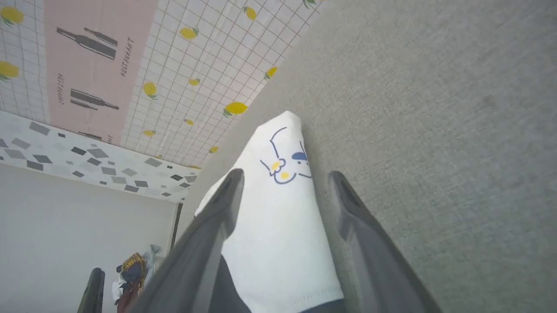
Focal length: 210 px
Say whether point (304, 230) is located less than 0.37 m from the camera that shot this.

yep

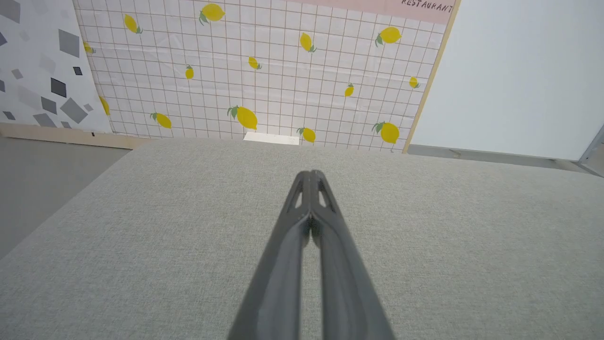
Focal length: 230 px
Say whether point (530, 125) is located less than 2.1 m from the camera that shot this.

yep

